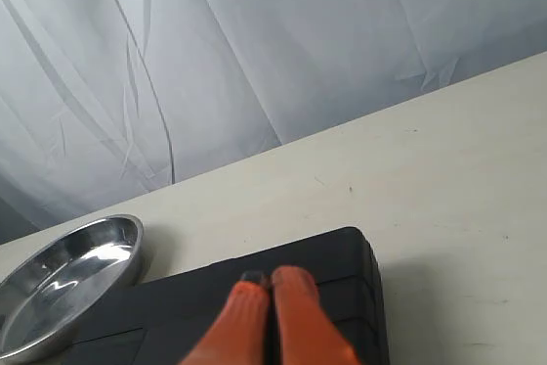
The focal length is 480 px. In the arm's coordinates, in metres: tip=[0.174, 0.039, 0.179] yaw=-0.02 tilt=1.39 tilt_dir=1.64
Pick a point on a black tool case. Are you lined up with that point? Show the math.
Black tool case: pixel (173, 326)
Spot straight below the gripper: below the picture
Offset right in the picture ≈ -0.162 m
Offset up in the picture ≈ 0.180 m
Picture right, in the arm's axes = (cos(yaw), sin(yaw)) = (cos(-0.02), sin(-0.02)) = (1.000, -0.020)
Picture up, in the arm's axes = (-sin(yaw), cos(yaw)) = (0.020, 1.000)
Move = offset right × picture right + offset up × picture up = -0.162 × (1.000, -0.020) + 0.180 × (0.020, 1.000) = (-0.158, 0.183) m
New position = tip + move = (0.174, 0.039) + (-0.158, 0.183) = (0.016, 0.222) m
Distance to move = √((-0.158)² + 0.183²) = 0.242 m
Lined up (within 0.02 m)? 0.242 ≥ 0.02, so no
